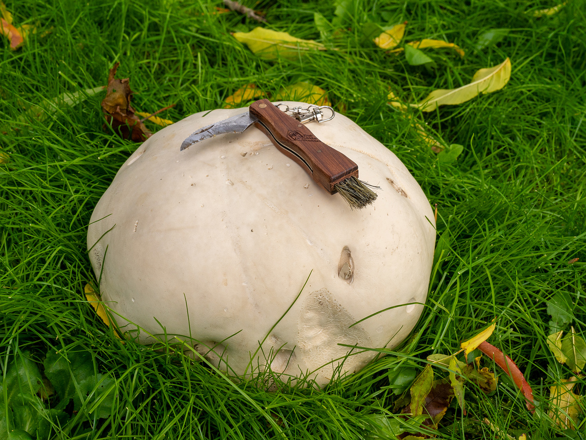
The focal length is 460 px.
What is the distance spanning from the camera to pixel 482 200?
7.74ft

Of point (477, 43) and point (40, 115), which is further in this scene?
point (477, 43)

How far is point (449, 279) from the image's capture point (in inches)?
85.9

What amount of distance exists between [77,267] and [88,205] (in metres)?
0.36

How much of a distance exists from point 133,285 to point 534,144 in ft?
8.18

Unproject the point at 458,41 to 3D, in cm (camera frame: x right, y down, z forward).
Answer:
(115, -124, 319)

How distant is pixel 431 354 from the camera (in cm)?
180

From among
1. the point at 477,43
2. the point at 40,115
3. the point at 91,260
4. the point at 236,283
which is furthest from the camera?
the point at 477,43

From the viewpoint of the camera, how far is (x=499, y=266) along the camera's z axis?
2102 millimetres

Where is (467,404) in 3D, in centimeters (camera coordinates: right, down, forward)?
(70, 74, 184)

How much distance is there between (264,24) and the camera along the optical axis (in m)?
3.37

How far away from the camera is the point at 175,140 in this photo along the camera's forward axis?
6.07ft

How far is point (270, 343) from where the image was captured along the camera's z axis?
5.20ft

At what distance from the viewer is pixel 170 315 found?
159 cm

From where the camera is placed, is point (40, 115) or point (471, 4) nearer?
point (40, 115)

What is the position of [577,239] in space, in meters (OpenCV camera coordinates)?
(1.36, 0.09, 2.19)

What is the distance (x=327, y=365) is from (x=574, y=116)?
2.33 metres

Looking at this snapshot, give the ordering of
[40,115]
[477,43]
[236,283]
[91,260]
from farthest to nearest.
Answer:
[477,43] > [40,115] > [91,260] > [236,283]

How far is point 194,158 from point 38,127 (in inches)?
45.7

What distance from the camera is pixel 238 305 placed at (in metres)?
1.53

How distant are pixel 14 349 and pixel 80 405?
1.09ft

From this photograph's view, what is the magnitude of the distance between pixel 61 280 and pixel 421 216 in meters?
1.53

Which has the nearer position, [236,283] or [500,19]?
[236,283]
